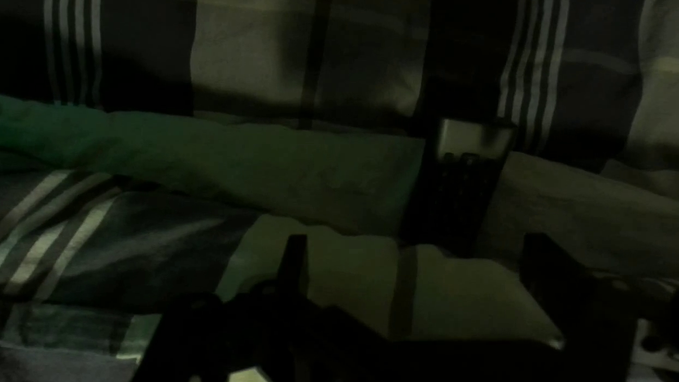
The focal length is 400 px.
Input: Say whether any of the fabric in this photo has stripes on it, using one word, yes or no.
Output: Yes
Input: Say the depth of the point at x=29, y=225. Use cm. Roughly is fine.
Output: 16
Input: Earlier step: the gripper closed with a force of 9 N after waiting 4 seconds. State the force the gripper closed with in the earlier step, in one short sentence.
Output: The gripper closed with a force of 9 N.
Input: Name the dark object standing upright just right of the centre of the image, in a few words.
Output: Likely a remote control or phone
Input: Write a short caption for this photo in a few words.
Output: Dim view of striped bedding from a gripper
